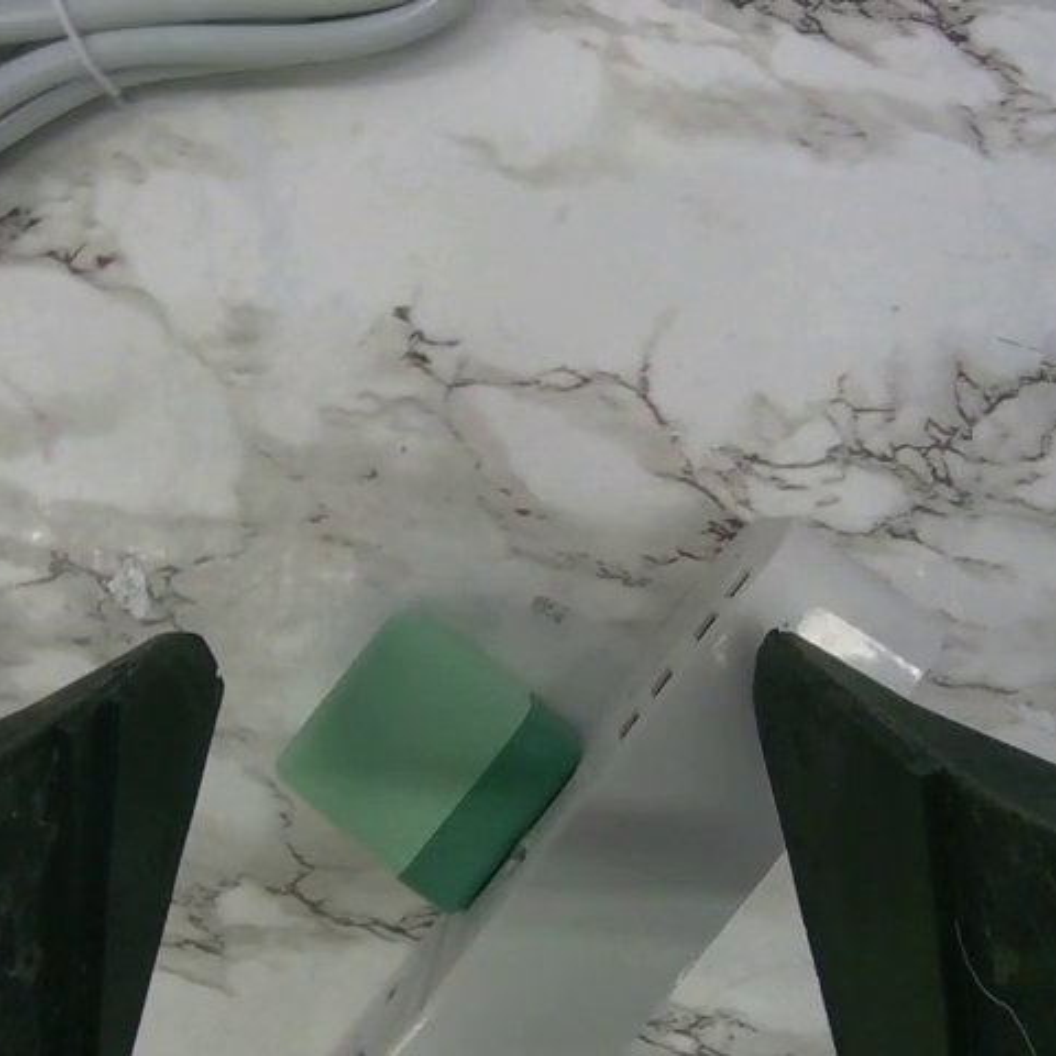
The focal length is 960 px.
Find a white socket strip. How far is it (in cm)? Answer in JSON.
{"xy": [537, 977], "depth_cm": 15.5}
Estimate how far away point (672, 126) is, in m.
0.201
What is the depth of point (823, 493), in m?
0.201
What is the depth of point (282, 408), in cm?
20.5
